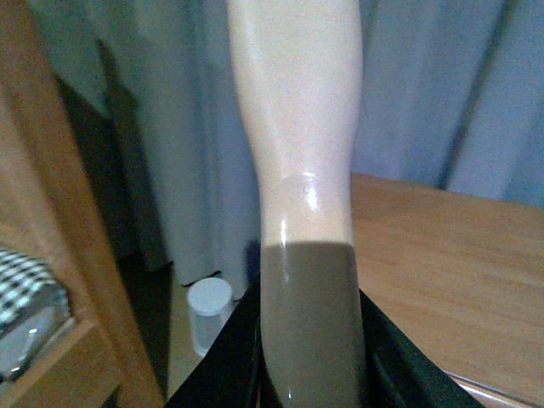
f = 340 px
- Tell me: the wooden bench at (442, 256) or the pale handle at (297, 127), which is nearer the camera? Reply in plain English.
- The pale handle, it seems.
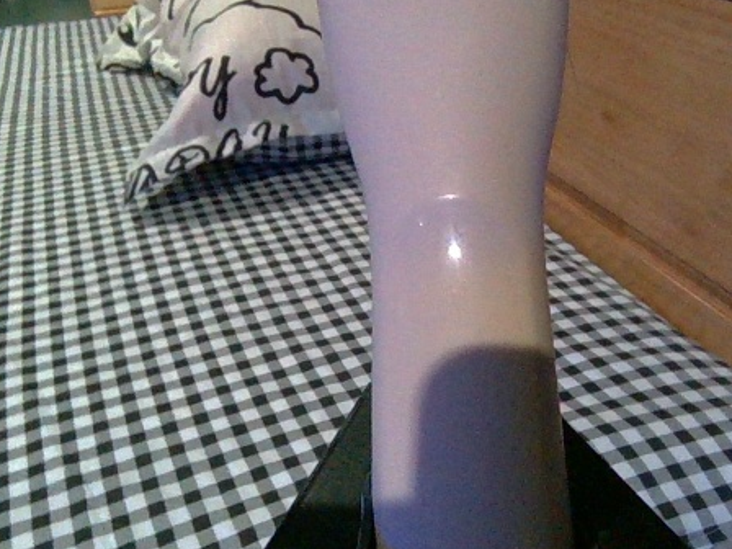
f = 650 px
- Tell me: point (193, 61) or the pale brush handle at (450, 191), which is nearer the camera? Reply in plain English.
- The pale brush handle at (450, 191), it seems.
